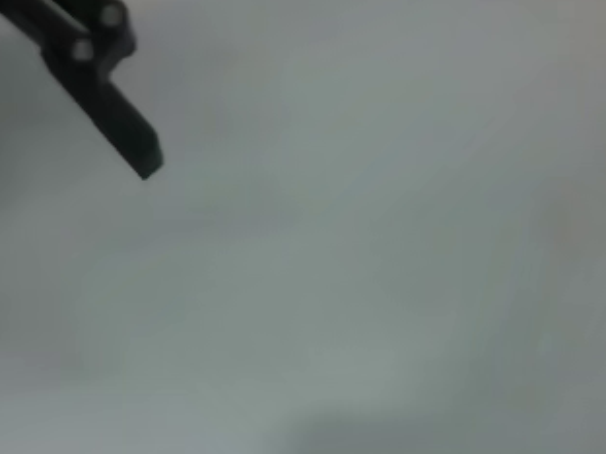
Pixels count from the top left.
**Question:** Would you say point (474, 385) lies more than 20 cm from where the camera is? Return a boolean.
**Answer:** True

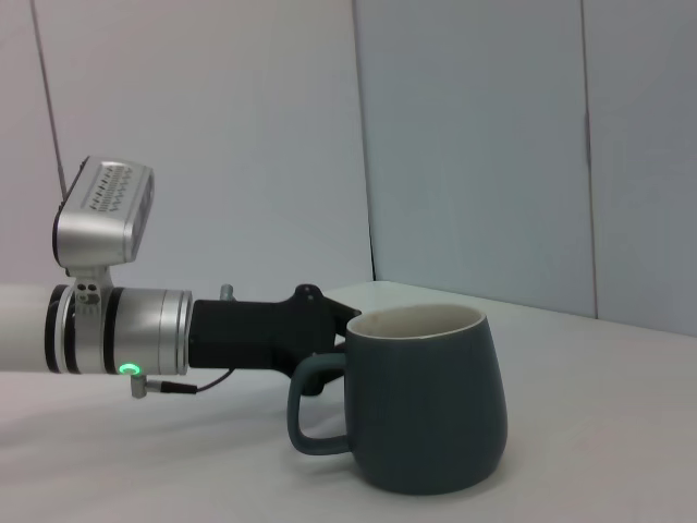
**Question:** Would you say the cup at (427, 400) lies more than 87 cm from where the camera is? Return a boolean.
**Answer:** False

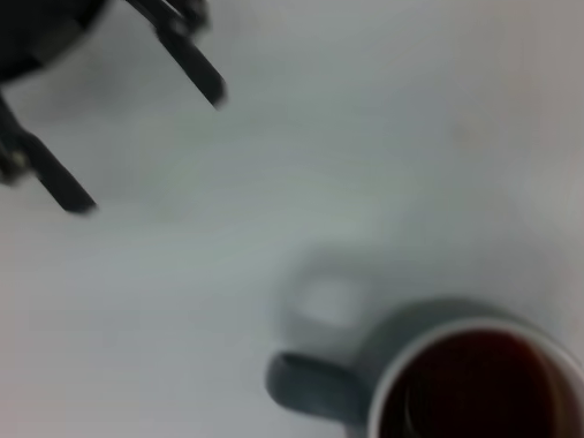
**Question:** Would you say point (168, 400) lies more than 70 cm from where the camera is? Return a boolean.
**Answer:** False

